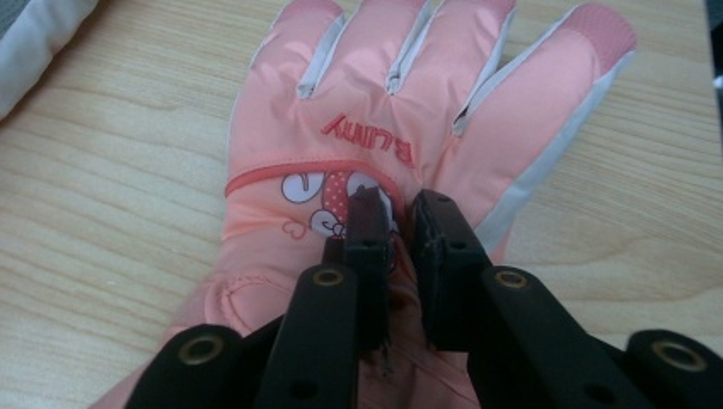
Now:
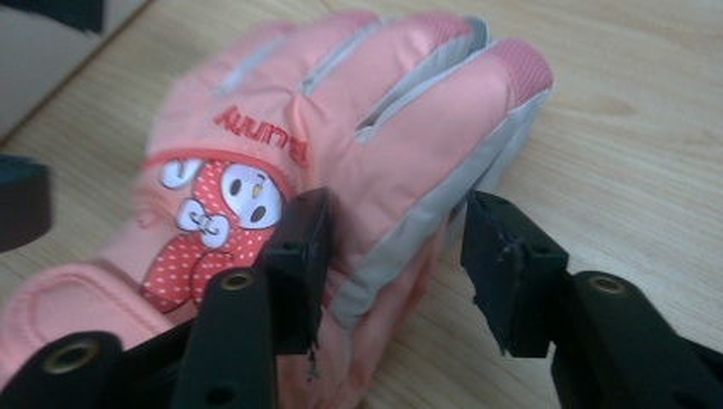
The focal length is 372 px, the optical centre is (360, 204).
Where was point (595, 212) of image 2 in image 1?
[220, 43]
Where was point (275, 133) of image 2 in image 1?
moved
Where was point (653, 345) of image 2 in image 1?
on the gripper
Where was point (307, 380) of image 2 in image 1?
moved
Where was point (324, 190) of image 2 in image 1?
moved
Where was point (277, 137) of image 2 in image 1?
moved
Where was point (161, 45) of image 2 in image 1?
out of view
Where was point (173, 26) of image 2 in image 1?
out of view
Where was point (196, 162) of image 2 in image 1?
moved
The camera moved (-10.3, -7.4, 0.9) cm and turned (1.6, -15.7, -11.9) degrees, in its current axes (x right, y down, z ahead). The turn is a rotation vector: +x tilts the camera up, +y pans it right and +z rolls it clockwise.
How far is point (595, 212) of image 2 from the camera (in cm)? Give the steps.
In image 1: (220, 43)
Lens distortion: small
With the camera's turn undone = (220, 43) rotated by (-1.6, 15.7, 11.9) degrees = (360, 49)
Disparity in x = 360 - 595 = -235 px
Pixels from centre = 360 - 360 = 0 px
Depth = (focal length * move right - pixels from centre * move ahead) / disparity = (372 * (-10.3) - 0 * 0.9) / (-235) = (-3831.6 - 0) / (-235) = -3831.6 / (-235) = 16.3 cm
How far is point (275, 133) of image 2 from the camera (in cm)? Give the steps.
In image 1: it moved, so can't triangulate
Depth ≈ 9.2 cm
